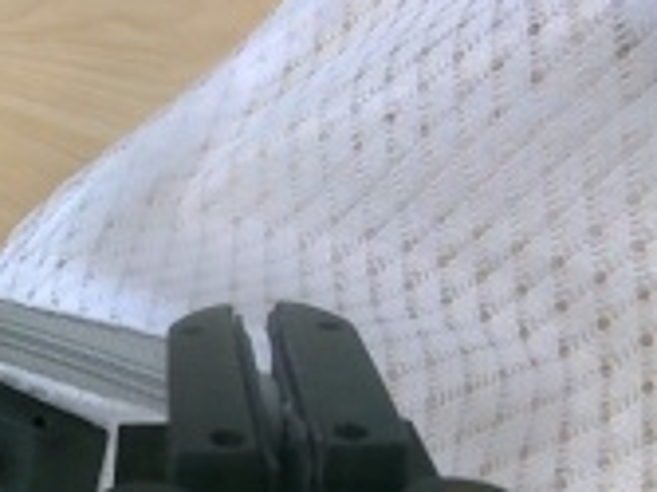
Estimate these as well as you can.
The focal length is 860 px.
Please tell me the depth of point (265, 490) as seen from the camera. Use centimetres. 7.4 centimetres
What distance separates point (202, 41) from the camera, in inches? 10.6 inches
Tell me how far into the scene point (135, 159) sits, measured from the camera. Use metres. 0.151 metres
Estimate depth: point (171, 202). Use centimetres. 15.0 centimetres
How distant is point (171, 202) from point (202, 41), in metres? 0.131 metres
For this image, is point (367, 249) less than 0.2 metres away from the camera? Yes
